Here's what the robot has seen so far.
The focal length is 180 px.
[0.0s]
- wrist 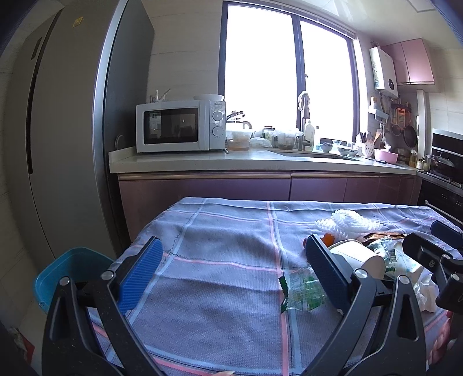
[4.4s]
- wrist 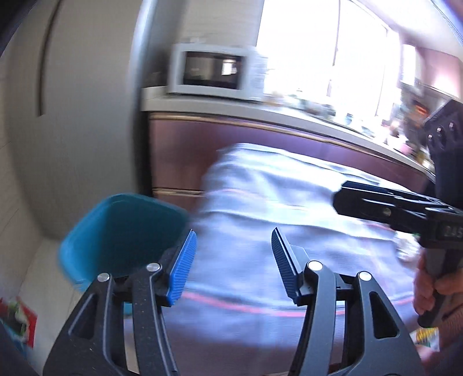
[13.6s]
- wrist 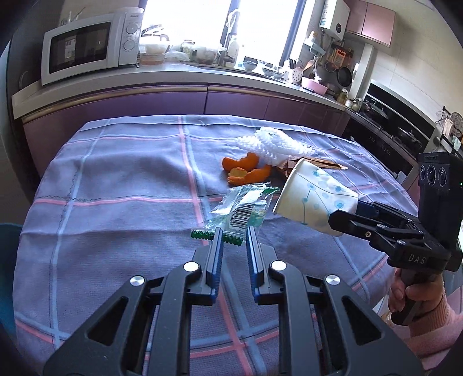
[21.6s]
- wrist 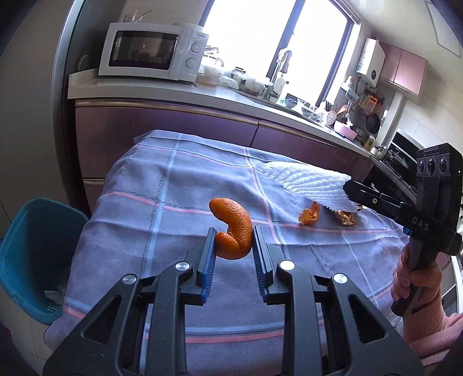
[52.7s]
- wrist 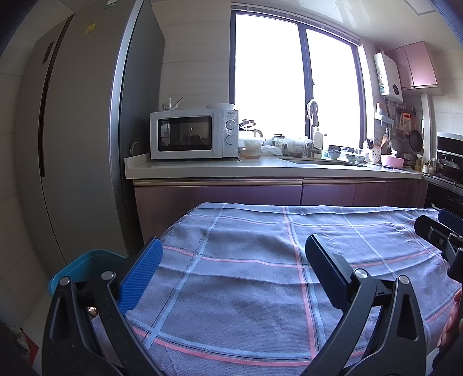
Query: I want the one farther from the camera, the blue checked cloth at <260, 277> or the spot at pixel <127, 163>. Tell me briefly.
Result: the spot at pixel <127, 163>
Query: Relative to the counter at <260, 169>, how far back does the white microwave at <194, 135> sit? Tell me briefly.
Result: I'd say 12.5 cm.
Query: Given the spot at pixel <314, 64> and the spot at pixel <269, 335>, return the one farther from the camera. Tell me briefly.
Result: The spot at pixel <314, 64>, I'd say.
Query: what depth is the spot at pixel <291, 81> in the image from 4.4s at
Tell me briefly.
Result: About 107.9 cm from the camera.
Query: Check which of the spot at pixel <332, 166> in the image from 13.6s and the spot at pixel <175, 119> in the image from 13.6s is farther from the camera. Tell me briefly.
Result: The spot at pixel <175, 119> in the image from 13.6s lies farther out.
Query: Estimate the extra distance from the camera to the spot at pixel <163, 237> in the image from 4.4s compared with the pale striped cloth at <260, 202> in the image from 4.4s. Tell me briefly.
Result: Roughly 6.2 cm farther from the camera.
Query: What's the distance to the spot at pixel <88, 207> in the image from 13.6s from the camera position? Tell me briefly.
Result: 15.3 cm, roughly.
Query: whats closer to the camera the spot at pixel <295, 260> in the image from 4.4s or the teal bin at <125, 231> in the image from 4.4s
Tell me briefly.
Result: The spot at pixel <295, 260> in the image from 4.4s is closer to the camera.
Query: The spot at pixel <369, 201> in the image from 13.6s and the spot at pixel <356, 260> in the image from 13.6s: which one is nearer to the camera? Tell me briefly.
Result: The spot at pixel <356, 260> in the image from 13.6s is nearer the lens.
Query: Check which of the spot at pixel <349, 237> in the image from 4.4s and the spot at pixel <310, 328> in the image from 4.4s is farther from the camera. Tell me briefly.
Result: The spot at pixel <349, 237> in the image from 4.4s, it's more distant.
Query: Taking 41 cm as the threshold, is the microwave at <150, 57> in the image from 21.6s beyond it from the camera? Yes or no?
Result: Yes
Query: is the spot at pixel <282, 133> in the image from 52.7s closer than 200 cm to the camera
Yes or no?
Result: Yes
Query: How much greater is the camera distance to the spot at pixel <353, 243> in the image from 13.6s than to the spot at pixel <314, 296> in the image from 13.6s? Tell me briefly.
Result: by 14.6 cm
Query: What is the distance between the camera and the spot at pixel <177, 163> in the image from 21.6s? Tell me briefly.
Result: Looks like 30.0 cm.
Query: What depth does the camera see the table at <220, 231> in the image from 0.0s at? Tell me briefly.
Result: The depth is 31.5 cm.
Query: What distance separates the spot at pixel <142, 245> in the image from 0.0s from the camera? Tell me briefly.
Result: 26.0 cm or so.
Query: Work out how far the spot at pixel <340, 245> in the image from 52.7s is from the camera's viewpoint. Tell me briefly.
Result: Estimated at 28.9 cm.
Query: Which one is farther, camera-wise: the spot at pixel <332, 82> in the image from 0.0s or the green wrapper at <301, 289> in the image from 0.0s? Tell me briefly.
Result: The spot at pixel <332, 82> in the image from 0.0s, I'd say.
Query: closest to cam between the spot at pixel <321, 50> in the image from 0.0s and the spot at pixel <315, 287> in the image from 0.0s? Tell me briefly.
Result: The spot at pixel <315, 287> in the image from 0.0s is closest.
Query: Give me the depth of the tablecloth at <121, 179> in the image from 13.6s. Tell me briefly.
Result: The tablecloth at <121, 179> in the image from 13.6s sits about 19.4 cm away.
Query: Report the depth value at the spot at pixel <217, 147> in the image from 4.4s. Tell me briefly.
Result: Looks like 65.3 cm.
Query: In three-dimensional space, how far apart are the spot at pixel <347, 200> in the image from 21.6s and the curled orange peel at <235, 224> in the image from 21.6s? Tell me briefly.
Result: I get 11.4 cm.
